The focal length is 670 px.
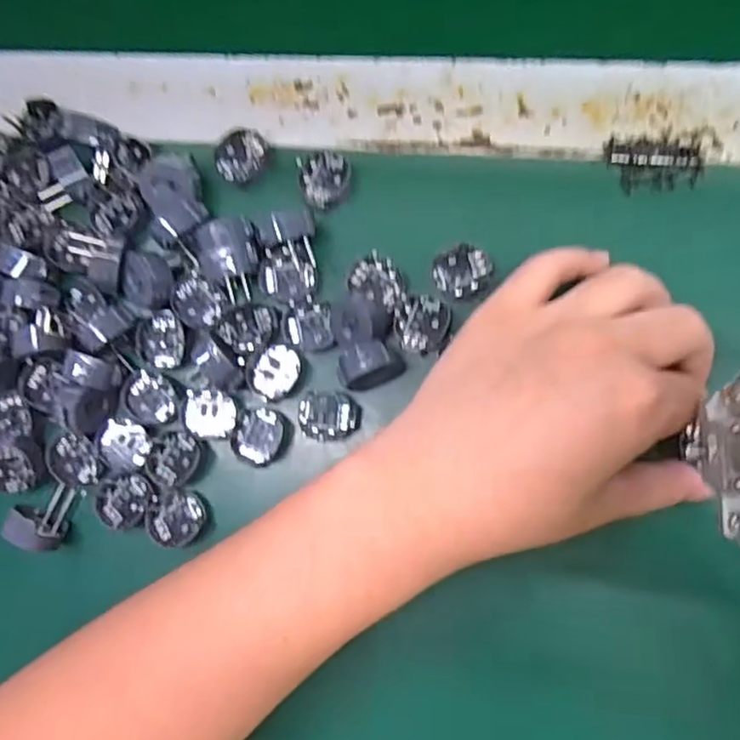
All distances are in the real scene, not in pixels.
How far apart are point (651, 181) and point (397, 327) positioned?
0.139 metres

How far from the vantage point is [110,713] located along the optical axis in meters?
0.242

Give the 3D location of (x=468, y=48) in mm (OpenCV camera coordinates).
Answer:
(79, -259, 540)

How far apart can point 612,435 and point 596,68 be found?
20.1 cm

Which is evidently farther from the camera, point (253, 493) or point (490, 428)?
point (253, 493)

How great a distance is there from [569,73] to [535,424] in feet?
0.640

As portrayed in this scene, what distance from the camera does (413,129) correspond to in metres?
0.341

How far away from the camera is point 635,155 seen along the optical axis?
12.59 inches

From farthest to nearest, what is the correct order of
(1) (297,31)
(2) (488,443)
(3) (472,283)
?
1. (1) (297,31)
2. (3) (472,283)
3. (2) (488,443)

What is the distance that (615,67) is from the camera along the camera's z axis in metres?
0.330

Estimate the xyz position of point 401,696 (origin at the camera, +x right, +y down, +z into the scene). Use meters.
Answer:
(0.015, 0.156, 0.321)

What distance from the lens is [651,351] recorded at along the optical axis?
0.807ft

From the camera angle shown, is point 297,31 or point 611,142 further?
point 297,31

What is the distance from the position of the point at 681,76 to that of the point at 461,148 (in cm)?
10.9

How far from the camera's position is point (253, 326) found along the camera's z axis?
0.329m

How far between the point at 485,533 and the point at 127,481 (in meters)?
0.187

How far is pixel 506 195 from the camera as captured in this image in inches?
13.17

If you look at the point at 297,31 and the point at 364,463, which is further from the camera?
the point at 297,31

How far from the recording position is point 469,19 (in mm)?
529

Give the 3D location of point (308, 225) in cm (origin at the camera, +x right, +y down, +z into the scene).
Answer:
(-3.0, -7.0, 32.5)

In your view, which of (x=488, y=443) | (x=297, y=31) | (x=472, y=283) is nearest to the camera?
(x=488, y=443)

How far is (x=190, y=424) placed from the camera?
0.331m

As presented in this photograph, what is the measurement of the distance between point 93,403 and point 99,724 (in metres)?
0.147
